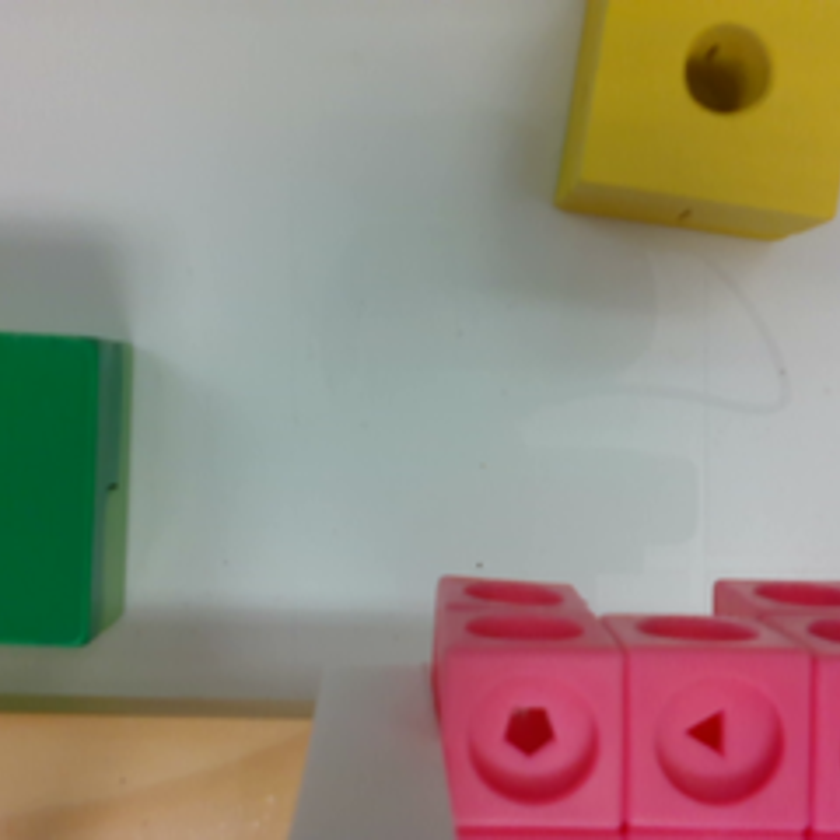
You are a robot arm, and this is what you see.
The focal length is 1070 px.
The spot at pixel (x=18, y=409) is 29 millimeters above the table.
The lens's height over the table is 230 millimeters.
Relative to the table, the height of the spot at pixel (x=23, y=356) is 29 millimeters.
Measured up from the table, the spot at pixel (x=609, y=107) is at 28 millimeters.
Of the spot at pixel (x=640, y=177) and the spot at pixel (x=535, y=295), the spot at pixel (x=640, y=177) is higher.
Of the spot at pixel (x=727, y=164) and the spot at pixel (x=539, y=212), the spot at pixel (x=539, y=212) is lower.
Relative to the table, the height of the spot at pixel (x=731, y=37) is 24 millimeters.
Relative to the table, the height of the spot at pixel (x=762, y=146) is 28 millimeters.
